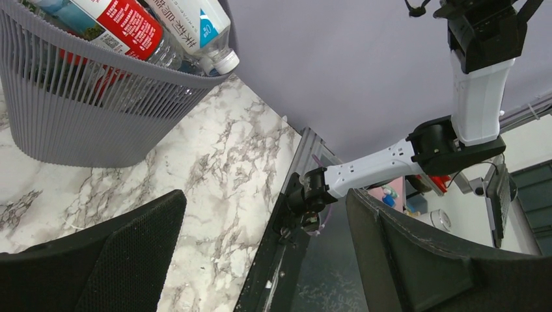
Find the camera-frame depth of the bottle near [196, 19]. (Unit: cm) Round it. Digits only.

28

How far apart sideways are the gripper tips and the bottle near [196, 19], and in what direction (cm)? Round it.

7 to the left

